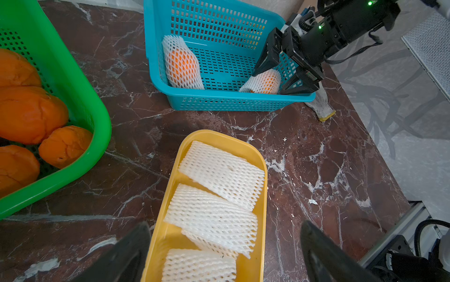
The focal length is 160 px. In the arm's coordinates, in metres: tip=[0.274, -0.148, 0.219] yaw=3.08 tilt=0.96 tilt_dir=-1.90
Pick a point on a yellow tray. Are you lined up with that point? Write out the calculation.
Yellow tray: pixel (167, 238)
Going straight down, the gripper lands at: (186, 224)
Gap right in the picture ≈ -0.019 m
Gap up in the picture ≈ -0.019 m
Picture right, in the arm's axes = (cos(yaw), sin(yaw)) = (cos(3.08), sin(3.08)) = (-0.998, 0.062)
Picture up, in the arm's axes = (-sin(yaw), cos(yaw)) = (-0.062, -0.998)
Move = gap right × picture right + gap up × picture up = -0.019 × (-0.998, 0.062) + (-0.019) × (-0.062, -0.998) = (0.020, 0.018) m
Goal = tip + move = (0.274, -0.148) + (0.020, 0.018) = (0.294, -0.130) m
Distance to move = √(0.020² + 0.018²) = 0.027 m
Lined up (within 0.02 m)? 0.027 ≥ 0.02, so no
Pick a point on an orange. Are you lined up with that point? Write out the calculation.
Orange: pixel (66, 144)
Going straight down, the gripper lands at: (186, 224)
Gap right in the picture ≈ -0.161 m
Gap up in the picture ≈ 0.087 m
Picture right, in the arm's axes = (cos(yaw), sin(yaw)) = (cos(3.08), sin(3.08)) = (-0.998, 0.062)
Picture up, in the arm's axes = (-sin(yaw), cos(yaw)) = (-0.062, -0.998)
Move = gap right × picture right + gap up × picture up = -0.161 × (-0.998, 0.062) + 0.087 × (-0.062, -0.998) = (0.155, -0.097) m
Goal = tip + move = (0.274, -0.148) + (0.155, -0.097) = (0.429, -0.245) m
Distance to move = √(0.155² + (-0.097)²) = 0.183 m
Lined up (within 0.02 m)? 0.183 ≥ 0.02, so no
